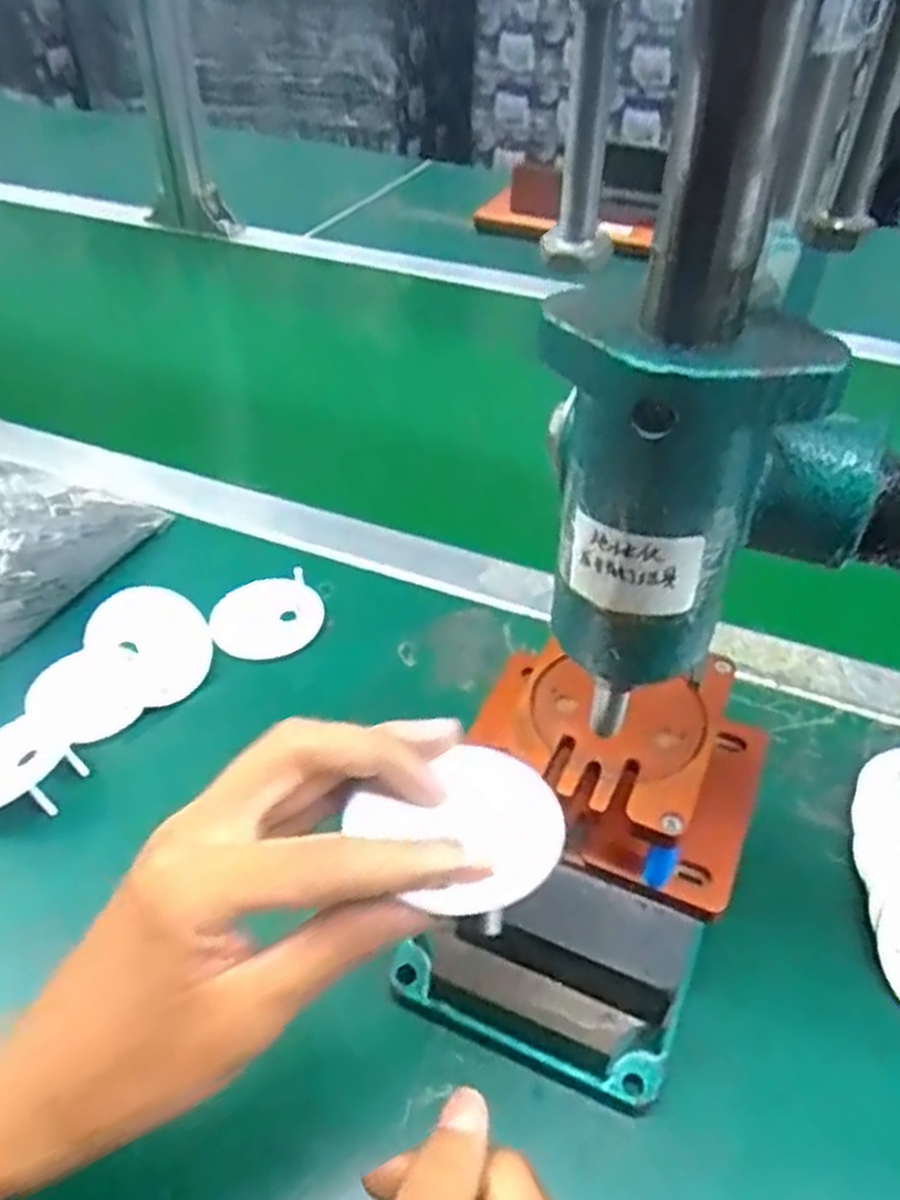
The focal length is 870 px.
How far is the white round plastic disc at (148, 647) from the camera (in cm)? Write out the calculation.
Edges: (107, 598), (199, 688)
Physical span ≈ 6.9 cm
Span in pixels = √((199 − 107)² + (688 − 598)²) = 129 px
Distance from the camera = focal length × physical span ÷ span in pixels = 870 × 6.9 ÷ 129 = 46.5 cm
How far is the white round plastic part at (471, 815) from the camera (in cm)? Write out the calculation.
Edges: (366, 790), (492, 935)
Physical span ≈ 5.8 cm
Span in pixels = √((492 − 366)² + (935 − 790)²) = 192 px
Distance from the camera = focal length × physical span ÷ span in pixels = 870 × 5.8 ÷ 192 = 26.3 cm
